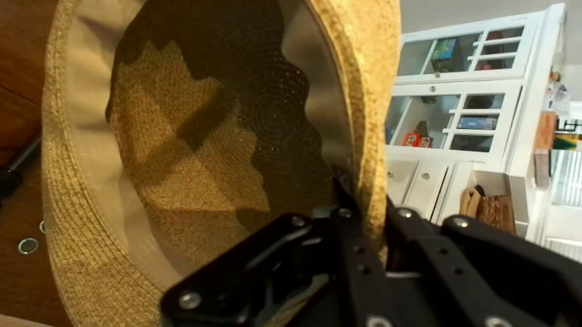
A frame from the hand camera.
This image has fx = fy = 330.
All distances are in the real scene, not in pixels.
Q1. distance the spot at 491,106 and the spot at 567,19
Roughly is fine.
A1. 2 ft

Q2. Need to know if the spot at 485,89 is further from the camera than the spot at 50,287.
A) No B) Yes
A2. B

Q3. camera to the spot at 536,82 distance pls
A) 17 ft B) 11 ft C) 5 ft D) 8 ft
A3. C

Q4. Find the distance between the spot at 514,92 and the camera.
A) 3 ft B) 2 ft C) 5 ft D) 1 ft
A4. C

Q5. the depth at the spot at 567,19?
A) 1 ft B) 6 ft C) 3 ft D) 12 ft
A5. B

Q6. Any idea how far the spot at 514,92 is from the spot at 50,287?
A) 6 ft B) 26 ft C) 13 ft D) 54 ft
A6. A

